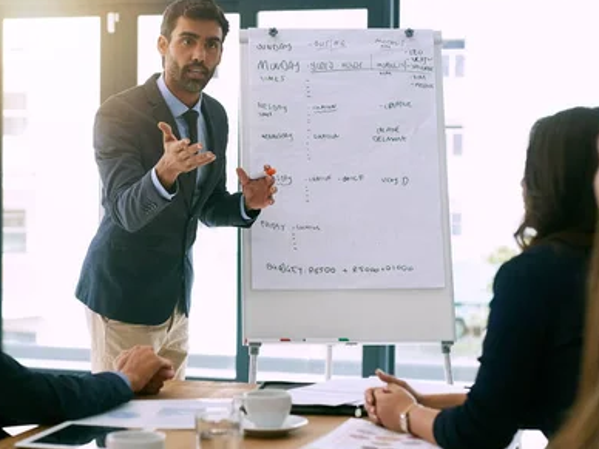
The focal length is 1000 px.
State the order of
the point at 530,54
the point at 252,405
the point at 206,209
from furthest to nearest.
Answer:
the point at 530,54 → the point at 206,209 → the point at 252,405

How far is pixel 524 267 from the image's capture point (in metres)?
1.71

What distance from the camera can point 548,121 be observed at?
1794 mm

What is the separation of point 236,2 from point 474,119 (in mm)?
1231

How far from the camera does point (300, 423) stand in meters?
1.80

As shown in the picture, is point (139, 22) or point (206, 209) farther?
point (139, 22)

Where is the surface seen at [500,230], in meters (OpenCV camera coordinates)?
(0.90, 0.03, 4.55)

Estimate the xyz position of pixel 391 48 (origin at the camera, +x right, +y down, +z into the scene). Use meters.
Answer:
(0.34, -0.65, 3.70)

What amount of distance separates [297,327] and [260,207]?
1.95ft

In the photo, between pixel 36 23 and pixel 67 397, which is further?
pixel 36 23

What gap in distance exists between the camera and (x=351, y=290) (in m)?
3.58

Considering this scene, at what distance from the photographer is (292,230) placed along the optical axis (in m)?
3.59

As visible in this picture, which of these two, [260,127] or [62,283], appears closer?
[260,127]

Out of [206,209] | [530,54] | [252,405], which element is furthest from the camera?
[530,54]

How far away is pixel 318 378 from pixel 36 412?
2992 millimetres

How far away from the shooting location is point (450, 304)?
11.7ft

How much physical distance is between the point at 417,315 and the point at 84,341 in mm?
2064

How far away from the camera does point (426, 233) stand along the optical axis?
11.8 ft

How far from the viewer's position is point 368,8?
4599 millimetres

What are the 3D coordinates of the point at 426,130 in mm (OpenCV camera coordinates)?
(460, -341, 3660)

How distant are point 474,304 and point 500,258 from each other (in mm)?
243

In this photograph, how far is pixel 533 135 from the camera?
182 centimetres

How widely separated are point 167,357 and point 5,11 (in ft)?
8.09
